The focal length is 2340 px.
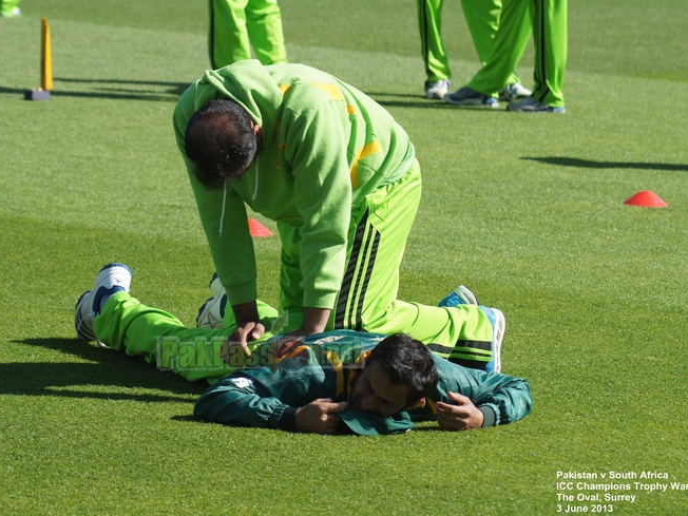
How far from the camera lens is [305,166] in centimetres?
729

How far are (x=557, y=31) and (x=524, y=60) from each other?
792 centimetres

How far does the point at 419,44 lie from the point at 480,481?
2473cm

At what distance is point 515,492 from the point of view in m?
6.40

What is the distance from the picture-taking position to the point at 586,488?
6.47m

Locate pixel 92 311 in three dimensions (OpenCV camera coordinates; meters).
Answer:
(-0.98, 0.21, 9.15)

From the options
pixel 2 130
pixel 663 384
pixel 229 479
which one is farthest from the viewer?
pixel 2 130

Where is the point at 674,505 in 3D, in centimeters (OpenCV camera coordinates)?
(89, 66, 626)

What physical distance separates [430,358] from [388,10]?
3146 centimetres

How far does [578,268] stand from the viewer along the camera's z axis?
11562 millimetres

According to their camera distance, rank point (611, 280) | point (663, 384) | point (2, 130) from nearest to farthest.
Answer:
point (663, 384) < point (611, 280) < point (2, 130)

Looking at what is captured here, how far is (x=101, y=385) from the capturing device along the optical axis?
8.12m

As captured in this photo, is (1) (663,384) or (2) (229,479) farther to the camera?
(1) (663,384)

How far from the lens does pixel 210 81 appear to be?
281 inches

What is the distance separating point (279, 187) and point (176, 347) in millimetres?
1029

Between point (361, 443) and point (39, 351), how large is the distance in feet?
6.80

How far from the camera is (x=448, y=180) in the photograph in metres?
15.6

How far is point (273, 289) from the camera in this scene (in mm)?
10737

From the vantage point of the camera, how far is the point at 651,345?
30.3 ft

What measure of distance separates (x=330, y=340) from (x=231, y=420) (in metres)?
0.54

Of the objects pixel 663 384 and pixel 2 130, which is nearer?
pixel 663 384

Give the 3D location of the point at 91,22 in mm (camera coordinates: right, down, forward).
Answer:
(-3593, -3346, 33277)

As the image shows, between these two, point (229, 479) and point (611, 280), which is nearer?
point (229, 479)
